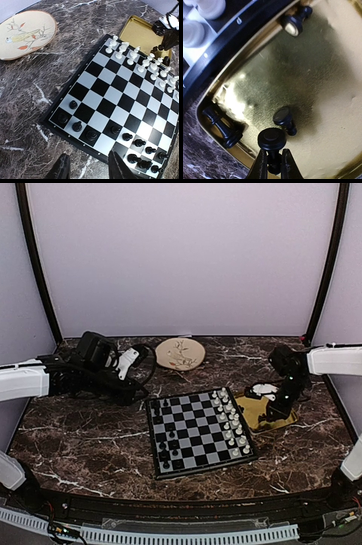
Between the tray at pixel (344, 74) and the spot at pixel (183, 161), which is at greater depth? Answer in a sentence. -> Between the tray at pixel (344, 74) and the spot at pixel (183, 161), the more distant from the lens is the spot at pixel (183, 161).
Checking: how far is the black pawn at pixel (272, 141) from my camera right now? Answer in a sentence. -> The camera sees the black pawn at pixel (272, 141) at a depth of 3.0 inches.
Determine whether the spot at pixel (185, 11) is positioned farther from the camera than the spot at pixel (334, 157). Answer yes or no. -> no
Between the black pawn at pixel (272, 141) and the tray at pixel (344, 74), how far is it? Answer in a sentence. -> As the crow flies, the tray at pixel (344, 74) to the black pawn at pixel (272, 141) is 2.8 inches.
What's the depth to the spot at pixel (275, 34)? Answer in a sentence. -> Relative to the camera, the spot at pixel (275, 34) sits at a depth of 3.3 inches.
Depth estimate for the spot at pixel (309, 62), please. Answer in a sentence. -> The image puts the spot at pixel (309, 62) at a depth of 3.5 inches.
Please estimate how far the spot at pixel (334, 157) lies from the spot at pixel (283, 172). Answer in a sentence. -> The distance separating the spot at pixel (334, 157) and the spot at pixel (283, 172) is roughly 3.0 inches.
